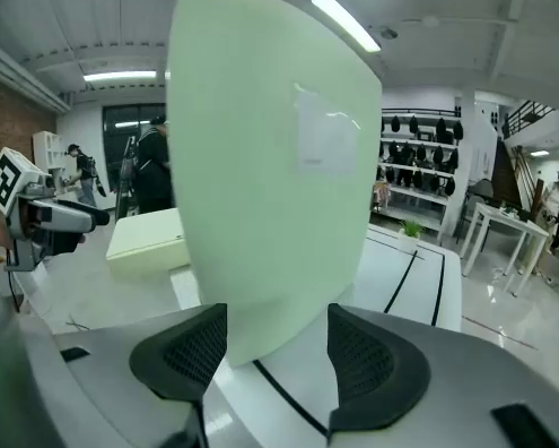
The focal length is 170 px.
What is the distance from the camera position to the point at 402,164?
2.402m

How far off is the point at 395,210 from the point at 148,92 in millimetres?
6080

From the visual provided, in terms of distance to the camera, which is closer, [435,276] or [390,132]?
[435,276]

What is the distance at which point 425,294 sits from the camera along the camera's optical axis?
0.852 feet

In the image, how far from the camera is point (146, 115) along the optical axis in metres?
3.187

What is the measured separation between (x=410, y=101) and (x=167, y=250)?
30.009ft

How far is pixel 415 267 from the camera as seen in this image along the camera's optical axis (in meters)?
0.339

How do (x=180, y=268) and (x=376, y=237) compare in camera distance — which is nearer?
(x=180, y=268)

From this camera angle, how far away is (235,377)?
0.151 metres

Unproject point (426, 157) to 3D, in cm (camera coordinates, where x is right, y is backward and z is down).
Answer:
(231.4, -209.5, -103.0)

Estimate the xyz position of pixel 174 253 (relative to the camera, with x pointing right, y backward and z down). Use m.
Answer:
(-0.214, -0.315, 0.062)

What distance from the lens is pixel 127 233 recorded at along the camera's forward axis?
1.047 ft

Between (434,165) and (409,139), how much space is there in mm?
570

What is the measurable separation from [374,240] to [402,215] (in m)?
2.956

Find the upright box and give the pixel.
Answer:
(273,157)

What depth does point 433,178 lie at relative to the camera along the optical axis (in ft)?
6.851

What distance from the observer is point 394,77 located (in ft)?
7.582
